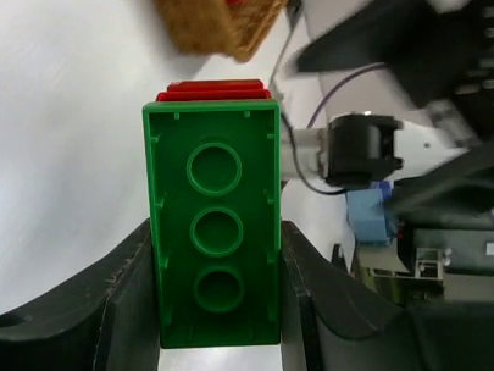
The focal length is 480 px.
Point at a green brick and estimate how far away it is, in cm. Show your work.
Position in the image: (211, 151)
Edges: (211, 101), (218, 345)
Size in pixels = √((218 − 211)² + (345 − 101)²) = 244 px
Actual size ≈ 6.5 cm
Depth = focal length × actual size / size in pixels = 480 × 6.5 / 244 = 12.8 cm
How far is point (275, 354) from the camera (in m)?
0.653
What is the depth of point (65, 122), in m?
0.314
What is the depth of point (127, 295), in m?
0.093
